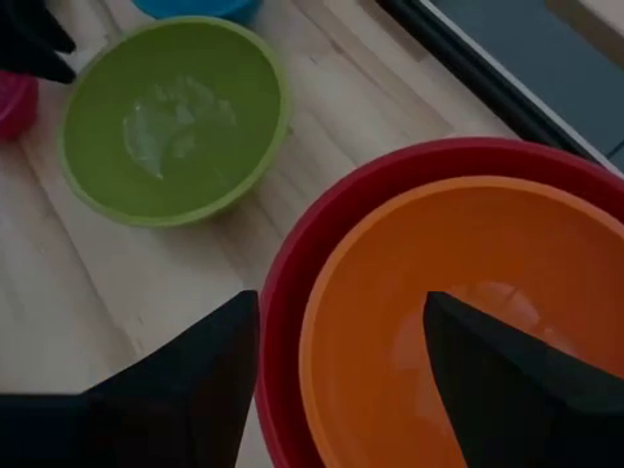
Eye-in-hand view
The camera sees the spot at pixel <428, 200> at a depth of 27.2 cm.
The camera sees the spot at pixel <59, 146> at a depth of 32.0 cm.
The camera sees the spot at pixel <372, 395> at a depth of 27.7 cm.
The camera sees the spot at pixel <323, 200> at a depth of 26.8 cm.
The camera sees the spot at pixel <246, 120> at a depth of 36.6 cm.
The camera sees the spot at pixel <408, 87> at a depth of 40.8 cm.
